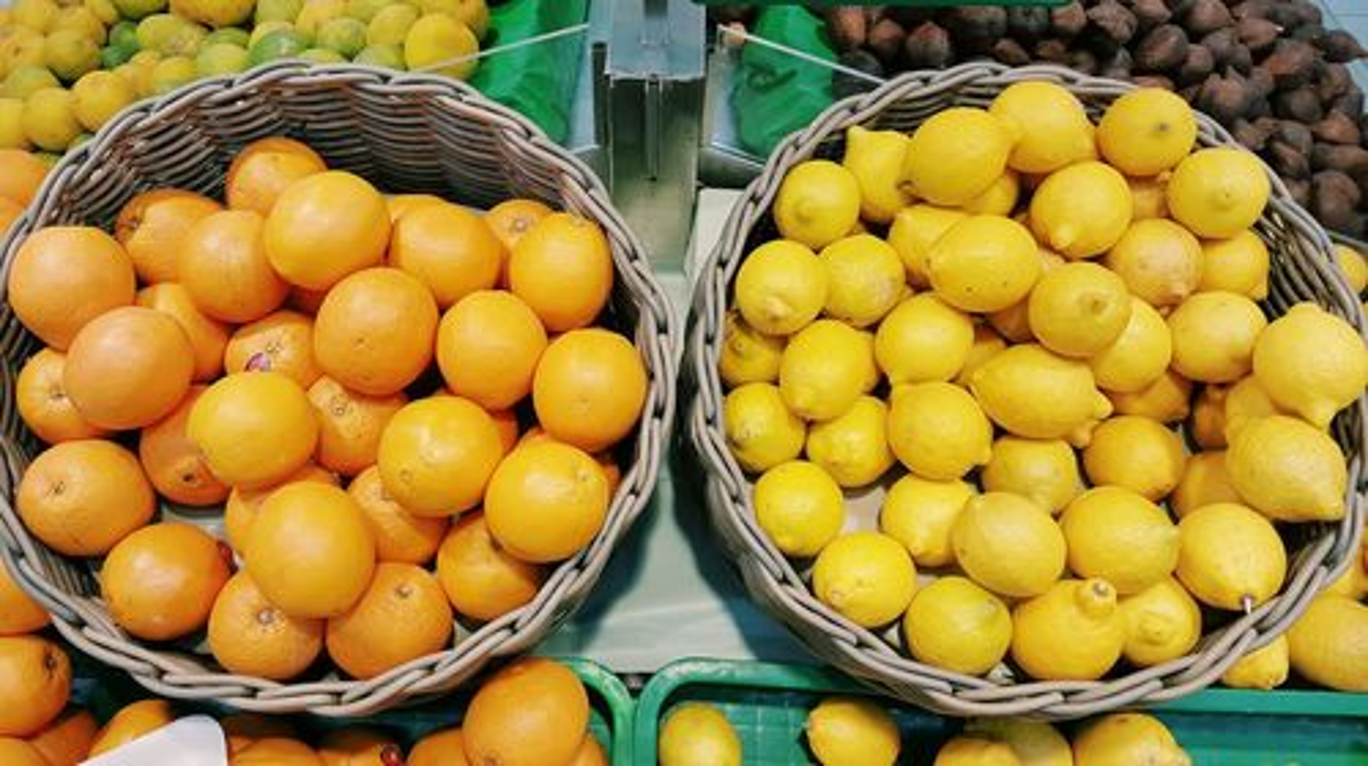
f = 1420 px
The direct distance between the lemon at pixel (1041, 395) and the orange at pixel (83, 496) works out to 548 millimeters.
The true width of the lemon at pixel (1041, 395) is 51 millimeters.
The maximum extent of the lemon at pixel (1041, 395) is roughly 82 millimeters.
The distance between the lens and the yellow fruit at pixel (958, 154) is 837 millimeters.
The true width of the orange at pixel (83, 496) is 77 millimeters.
